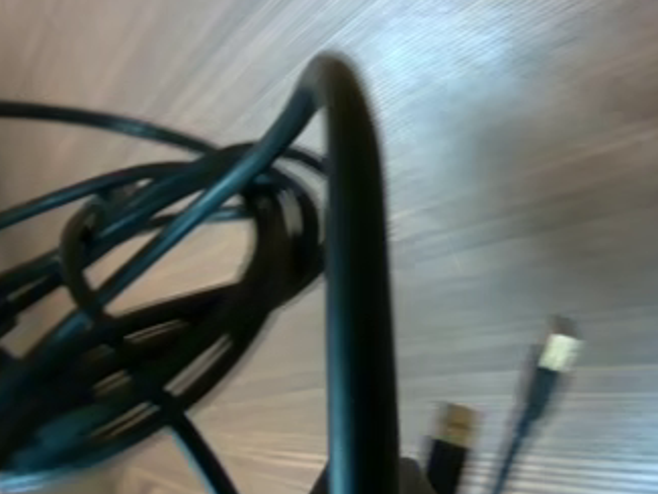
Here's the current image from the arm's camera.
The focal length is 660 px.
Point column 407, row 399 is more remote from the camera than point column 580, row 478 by 79 mm.
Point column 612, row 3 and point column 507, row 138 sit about 70 mm from each other.
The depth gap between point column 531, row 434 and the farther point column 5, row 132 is 466 mm.
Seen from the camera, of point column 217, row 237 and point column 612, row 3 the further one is point column 217, row 237.
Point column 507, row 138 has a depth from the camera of 280 mm.
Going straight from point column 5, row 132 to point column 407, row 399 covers 623 mm.
